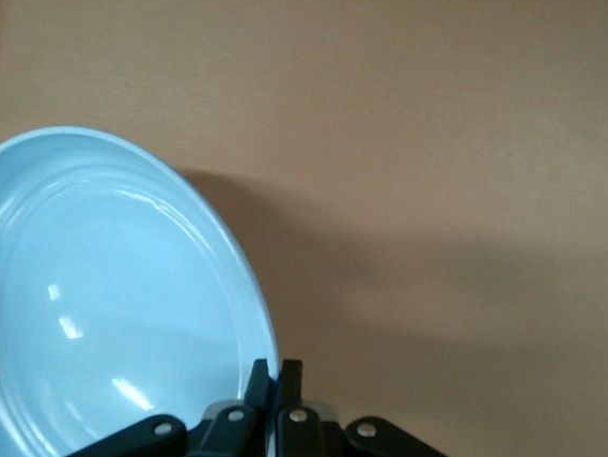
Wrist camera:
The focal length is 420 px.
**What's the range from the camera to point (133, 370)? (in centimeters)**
17.9 centimeters.

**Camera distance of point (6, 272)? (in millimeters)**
183 millimeters.

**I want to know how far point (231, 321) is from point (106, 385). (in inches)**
2.8 inches.

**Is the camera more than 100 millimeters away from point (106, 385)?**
Yep.

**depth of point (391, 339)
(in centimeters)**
26.0 centimeters.

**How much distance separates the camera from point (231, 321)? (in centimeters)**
16.4 centimeters.

